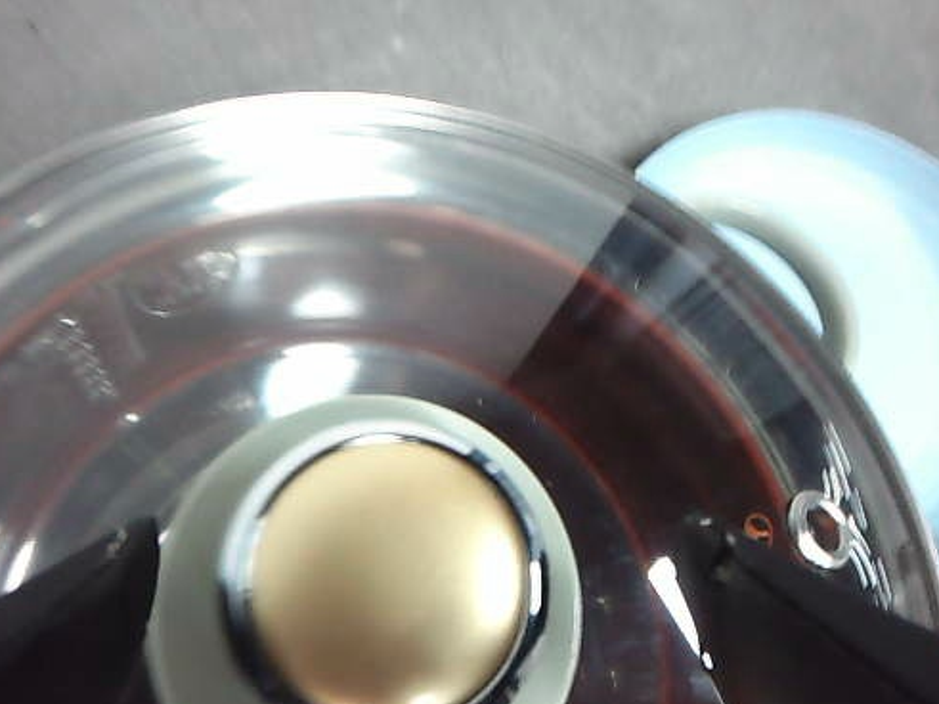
(1) How far left or right should I steer the arm to line up with the lid at (x=287, y=326)? (in inches) Answer in JSON. Positive means left.
Solution: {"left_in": 1.4}
(2) From the wrist camera view, how far is the blue plate at (x=892, y=255) from the fingertips? (in inches) Answer in JSON.
Solution: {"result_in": 12.9}
(3) Where does the lid at (x=287, y=326) lie vertically with respect to the gripper's line of approach, according to the wrist camera? (in inches) Answer in JSON. Count down as positive.
Solution: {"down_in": -0.1}
